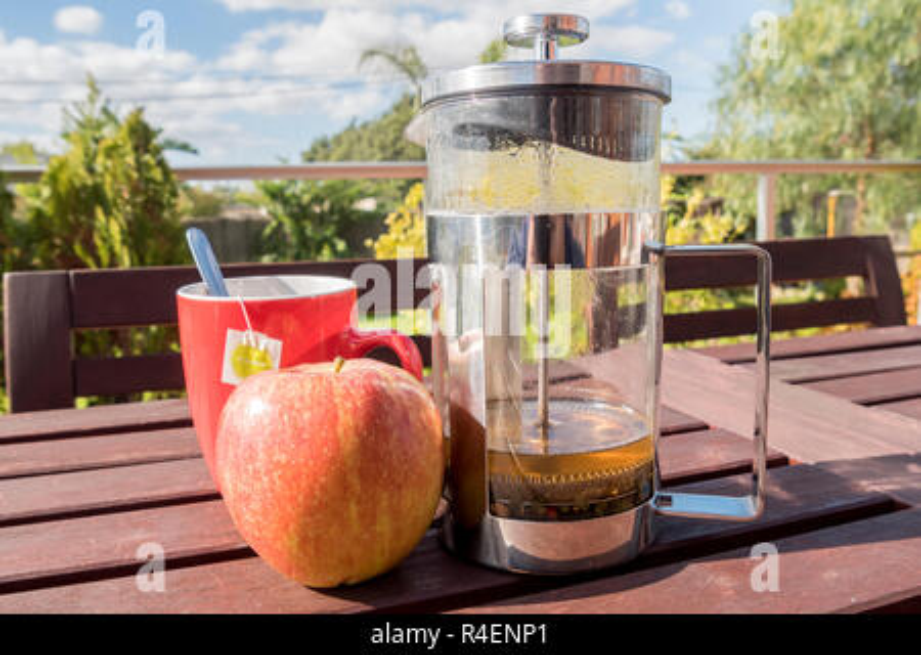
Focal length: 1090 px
(1) will need to grip the red apple @ <330, 467>, how wide is it
Write numbers in words.
Solution: nine centimetres
(2) Does the tea bag tag @ <248, 353> fit in 1 centimetre of space side to side? Answer yes or no.
Solution: no
(3) Jaw opening for the red mug @ <269, 336>? Write numbers in words.
Solution: ten centimetres
(4) If you measured from the camera, would the spoon in mug @ <205, 260> or the red apple @ <330, 467> be closer?
Solution: the red apple
(5) Could you tell me whether the glass carafe @ <555, 306> would fit into a gap 30 centimetres wide? Answer yes or no.
Solution: yes
(6) Guess the length of the stainless steel lid @ <547, 64>. Write numbers in words.
Solution: ten centimetres
